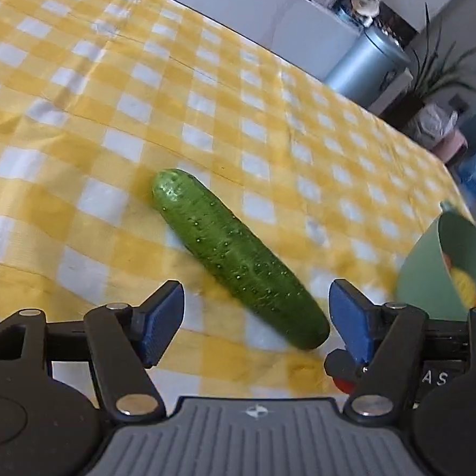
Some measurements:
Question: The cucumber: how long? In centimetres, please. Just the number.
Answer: 16

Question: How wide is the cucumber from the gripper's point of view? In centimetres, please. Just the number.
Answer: 4

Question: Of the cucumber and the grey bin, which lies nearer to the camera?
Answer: cucumber

